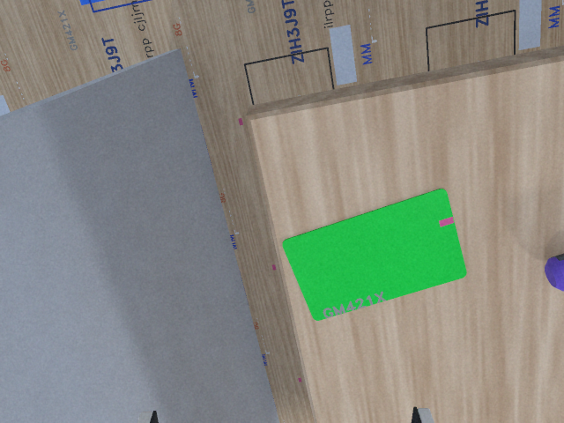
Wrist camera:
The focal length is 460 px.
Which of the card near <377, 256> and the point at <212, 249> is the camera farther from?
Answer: The point at <212, 249>.
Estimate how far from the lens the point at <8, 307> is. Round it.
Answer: 28 cm.
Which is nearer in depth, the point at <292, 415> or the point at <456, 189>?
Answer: The point at <456, 189>.
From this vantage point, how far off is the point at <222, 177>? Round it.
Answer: 90 cm.
